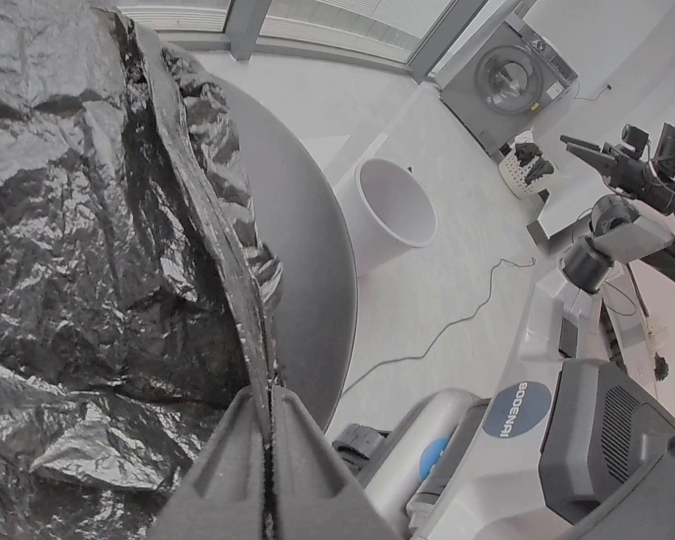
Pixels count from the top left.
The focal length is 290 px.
* **depth at point 475,34 (cm):** 158
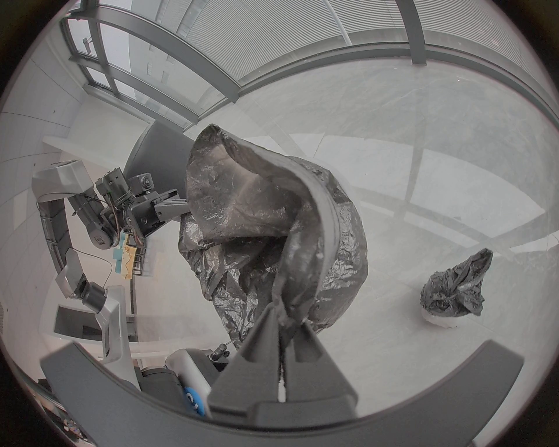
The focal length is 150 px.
* **depth at point 341,100 (cm):** 47
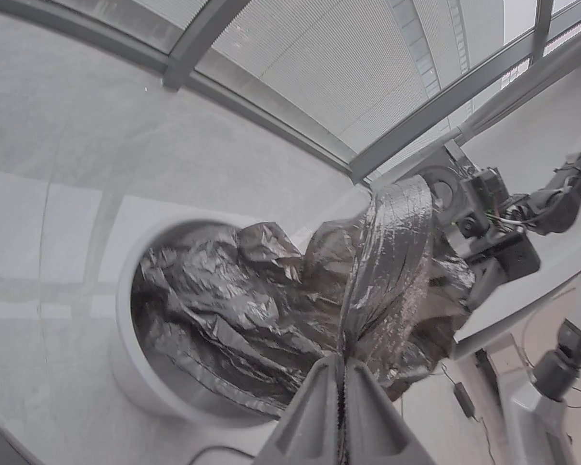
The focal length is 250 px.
* **depth at point 311,11 (cm):** 79
